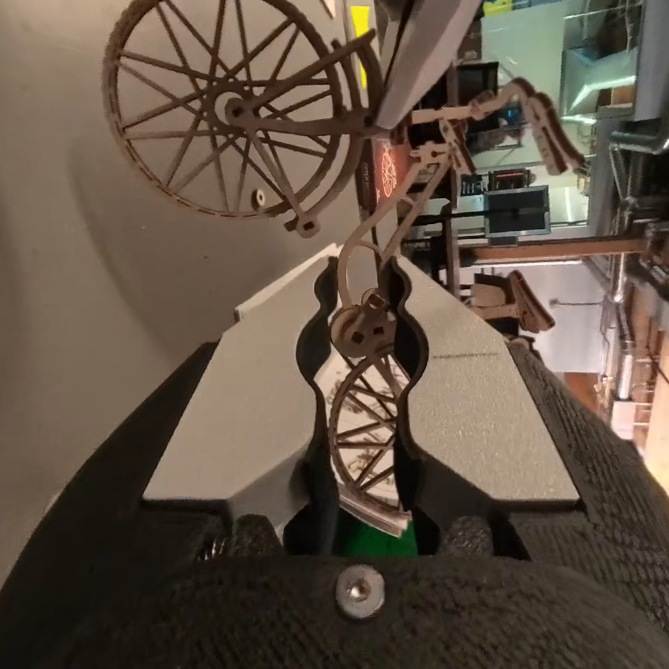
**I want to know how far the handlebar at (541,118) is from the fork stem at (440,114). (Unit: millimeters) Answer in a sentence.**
My estimate is 35 mm.

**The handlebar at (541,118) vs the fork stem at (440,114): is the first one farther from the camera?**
no

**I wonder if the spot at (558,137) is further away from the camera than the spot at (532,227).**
no

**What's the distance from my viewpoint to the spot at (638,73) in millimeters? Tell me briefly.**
Roughly 3730 mm.

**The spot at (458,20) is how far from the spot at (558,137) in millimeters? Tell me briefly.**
Around 41 mm, point to point.

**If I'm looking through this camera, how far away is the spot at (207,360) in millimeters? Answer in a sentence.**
The depth is 94 mm.

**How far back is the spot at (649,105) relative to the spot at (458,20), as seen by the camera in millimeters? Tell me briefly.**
3723 mm more distance.

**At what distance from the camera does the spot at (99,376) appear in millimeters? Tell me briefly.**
144 mm from the camera.

